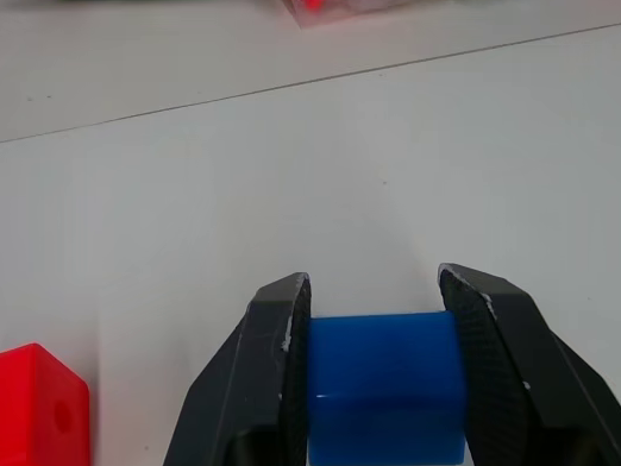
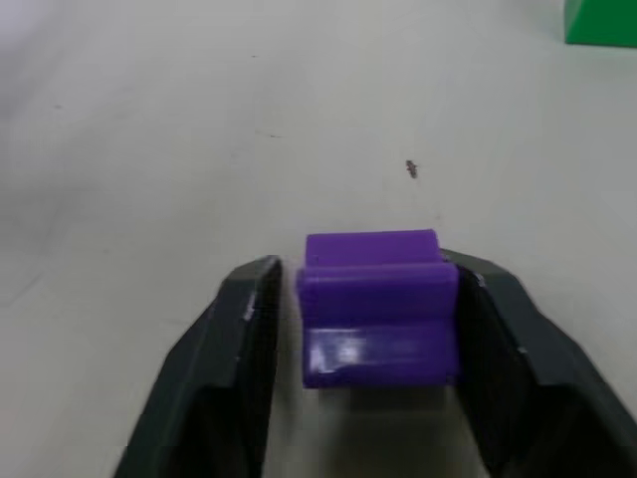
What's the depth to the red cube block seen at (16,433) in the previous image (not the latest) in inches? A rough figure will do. Looks like 4 in.
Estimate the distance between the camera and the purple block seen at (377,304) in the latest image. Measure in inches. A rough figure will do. Close to 3 in.
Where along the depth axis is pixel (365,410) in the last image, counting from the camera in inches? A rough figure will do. It's 3 in away.
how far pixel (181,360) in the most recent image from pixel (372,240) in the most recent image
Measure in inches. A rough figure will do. Straight line: 2 in.
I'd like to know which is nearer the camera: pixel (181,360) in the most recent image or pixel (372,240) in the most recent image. The closer one is pixel (181,360) in the most recent image.
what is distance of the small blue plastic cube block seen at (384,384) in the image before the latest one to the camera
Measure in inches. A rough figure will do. About 3 in.
